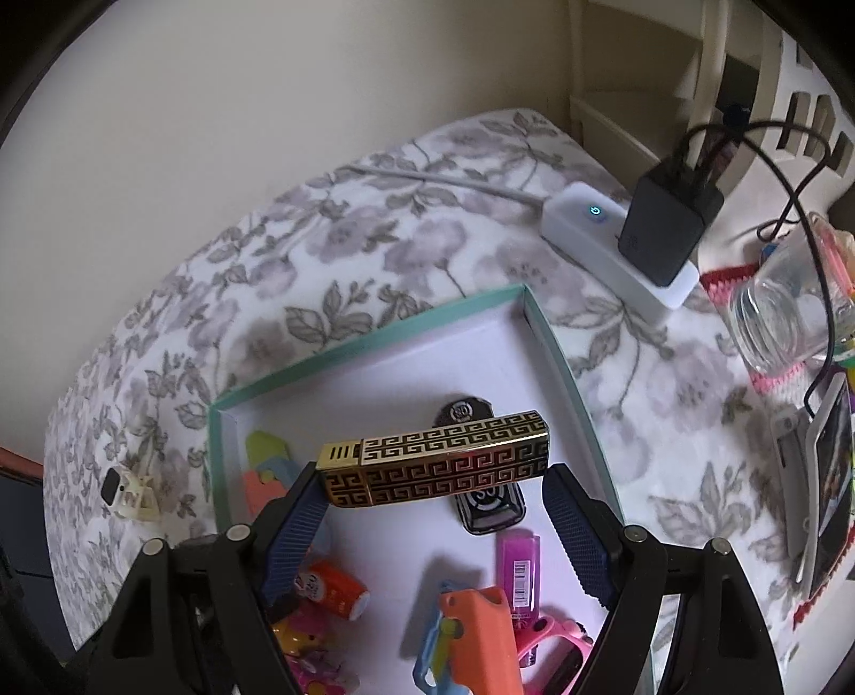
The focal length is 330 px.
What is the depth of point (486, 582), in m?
0.152
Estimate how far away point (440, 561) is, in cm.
16.1
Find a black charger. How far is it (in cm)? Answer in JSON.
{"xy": [672, 208], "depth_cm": 11.0}
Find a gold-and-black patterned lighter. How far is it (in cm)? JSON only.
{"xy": [467, 457], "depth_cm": 10.4}
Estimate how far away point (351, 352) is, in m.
0.194
